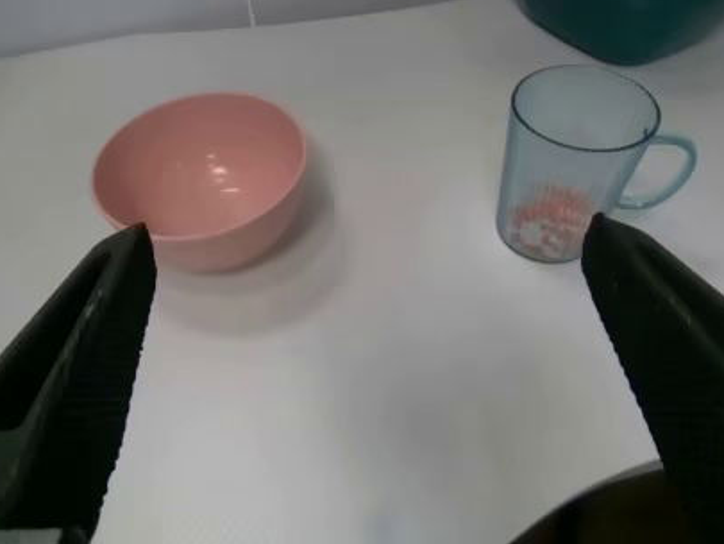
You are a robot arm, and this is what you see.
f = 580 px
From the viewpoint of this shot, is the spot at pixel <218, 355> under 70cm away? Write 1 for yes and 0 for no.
1
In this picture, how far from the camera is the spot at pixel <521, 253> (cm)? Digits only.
41.3
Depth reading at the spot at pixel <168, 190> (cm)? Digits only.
43.3
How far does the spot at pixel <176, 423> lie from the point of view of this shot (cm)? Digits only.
34.1
